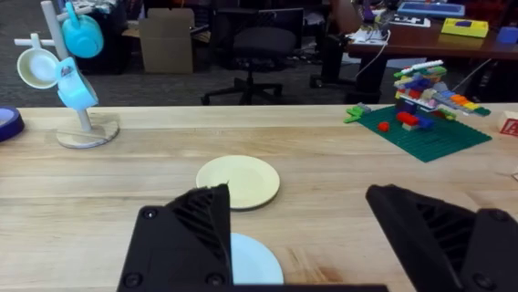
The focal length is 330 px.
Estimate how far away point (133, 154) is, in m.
0.526
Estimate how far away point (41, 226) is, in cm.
40.1
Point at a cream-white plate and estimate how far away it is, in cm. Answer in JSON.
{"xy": [243, 172], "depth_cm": 47.9}
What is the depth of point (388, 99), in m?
2.614
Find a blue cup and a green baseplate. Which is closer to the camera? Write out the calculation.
Blue cup: pixel (81, 28), depth ≈ 44.7 cm
Green baseplate: pixel (429, 144), depth ≈ 53.8 cm
Comparison: 44.7 < 53.8
Answer: blue cup
